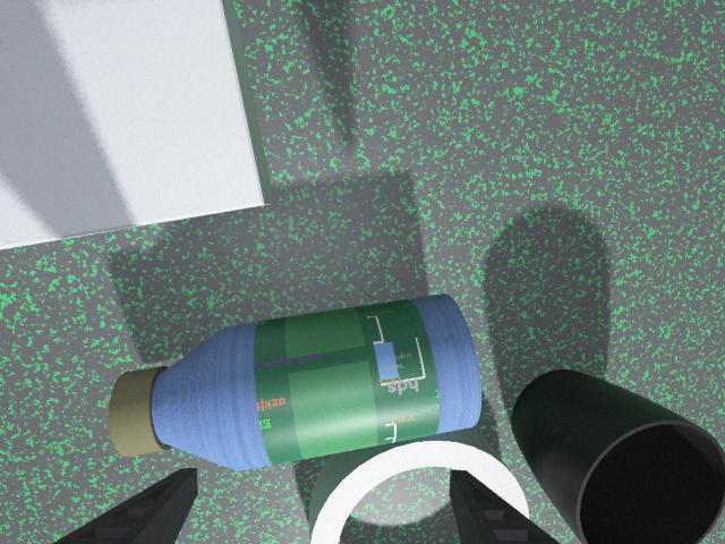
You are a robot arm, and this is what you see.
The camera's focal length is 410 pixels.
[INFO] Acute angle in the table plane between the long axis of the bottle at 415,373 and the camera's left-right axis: 7 degrees
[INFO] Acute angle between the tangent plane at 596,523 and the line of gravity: 4 degrees
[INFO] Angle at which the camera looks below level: 77 degrees
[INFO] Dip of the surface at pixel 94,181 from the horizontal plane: 0 degrees
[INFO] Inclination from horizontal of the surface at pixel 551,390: 81 degrees
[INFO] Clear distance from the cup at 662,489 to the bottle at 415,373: 0.036 meters
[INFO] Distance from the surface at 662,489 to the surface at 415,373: 0.131 meters
